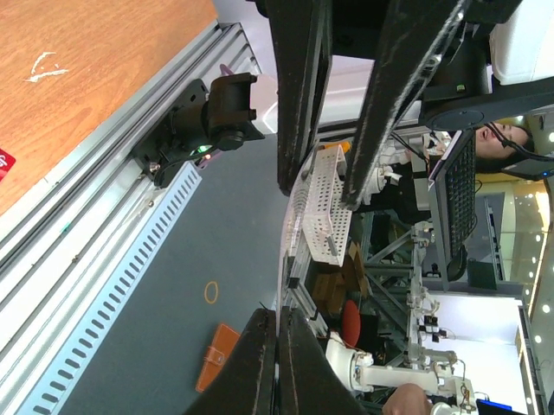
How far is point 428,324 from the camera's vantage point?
140.52 inches

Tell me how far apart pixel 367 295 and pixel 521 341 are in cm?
142.5

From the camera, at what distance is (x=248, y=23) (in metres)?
0.689

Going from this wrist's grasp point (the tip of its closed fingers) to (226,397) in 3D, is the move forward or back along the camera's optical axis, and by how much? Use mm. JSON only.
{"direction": "back", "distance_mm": 42}

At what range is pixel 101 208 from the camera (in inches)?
15.58

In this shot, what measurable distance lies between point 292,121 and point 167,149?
1.333ft

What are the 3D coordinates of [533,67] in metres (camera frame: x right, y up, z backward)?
(0.218, 0.115, -0.282)

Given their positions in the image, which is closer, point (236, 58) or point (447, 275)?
point (236, 58)

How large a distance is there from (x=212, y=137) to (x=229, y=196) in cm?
19.3

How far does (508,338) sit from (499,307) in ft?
1.312

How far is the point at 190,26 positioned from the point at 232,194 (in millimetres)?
294

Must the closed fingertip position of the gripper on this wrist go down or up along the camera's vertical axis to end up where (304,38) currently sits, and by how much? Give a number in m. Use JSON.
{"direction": "up", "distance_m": 0.081}

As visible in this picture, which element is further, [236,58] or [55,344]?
[236,58]

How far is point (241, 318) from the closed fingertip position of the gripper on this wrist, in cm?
57.1

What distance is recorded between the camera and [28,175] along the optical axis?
12.95 inches

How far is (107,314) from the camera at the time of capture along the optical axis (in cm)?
39.2

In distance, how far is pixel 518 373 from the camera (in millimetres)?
3123

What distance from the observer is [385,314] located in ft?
12.304

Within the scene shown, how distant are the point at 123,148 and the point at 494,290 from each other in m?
3.688

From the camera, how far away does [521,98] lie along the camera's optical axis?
30.3cm

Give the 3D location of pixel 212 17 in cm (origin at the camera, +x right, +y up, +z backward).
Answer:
(-11.3, 34.3, -61.5)

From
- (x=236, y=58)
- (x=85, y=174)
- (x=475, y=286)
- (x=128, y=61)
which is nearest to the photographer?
(x=85, y=174)

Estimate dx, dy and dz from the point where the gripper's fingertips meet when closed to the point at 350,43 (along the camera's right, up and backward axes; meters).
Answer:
(0.032, 0.102, -0.048)

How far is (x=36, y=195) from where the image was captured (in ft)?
1.098

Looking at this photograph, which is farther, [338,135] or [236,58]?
[338,135]

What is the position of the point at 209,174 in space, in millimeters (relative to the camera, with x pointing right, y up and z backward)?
(-110, 53, -579)

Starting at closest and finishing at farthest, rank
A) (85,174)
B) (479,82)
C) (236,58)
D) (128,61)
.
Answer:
(479,82), (85,174), (128,61), (236,58)
